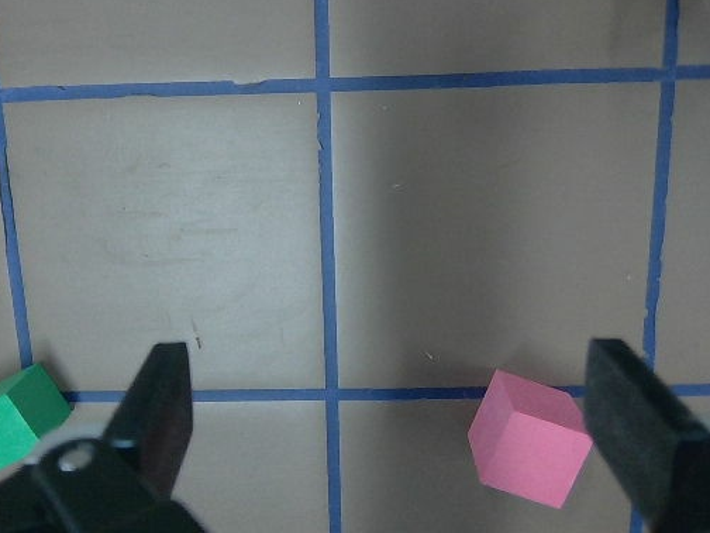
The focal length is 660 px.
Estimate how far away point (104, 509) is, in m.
0.084
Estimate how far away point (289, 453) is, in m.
0.523
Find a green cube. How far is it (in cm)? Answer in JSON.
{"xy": [23, 406], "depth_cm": 47.5}
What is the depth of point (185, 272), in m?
0.497
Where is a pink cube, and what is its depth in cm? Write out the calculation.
Location: (530, 442)
Endpoints: (474, 420), (584, 459)
Apparent size = sqrt((584 - 474)^2 + (459 - 420)^2) = 117 px
Actual size ≈ 8.3 cm
Distance = focal length * actual size / apparent size = 660 * 8.3 / 117 = 46.8 cm
